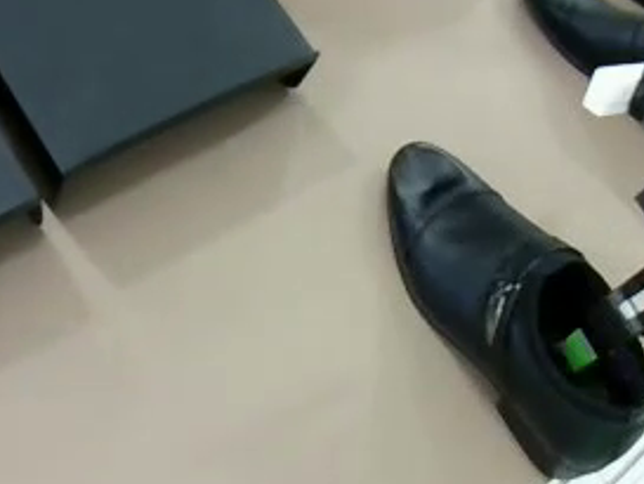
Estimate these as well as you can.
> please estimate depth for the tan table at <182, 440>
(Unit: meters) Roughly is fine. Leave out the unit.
0.52
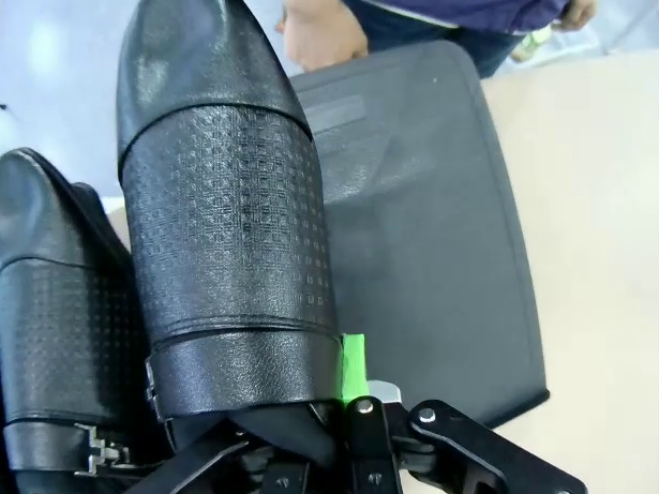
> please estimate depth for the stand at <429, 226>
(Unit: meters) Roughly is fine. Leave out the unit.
0.21
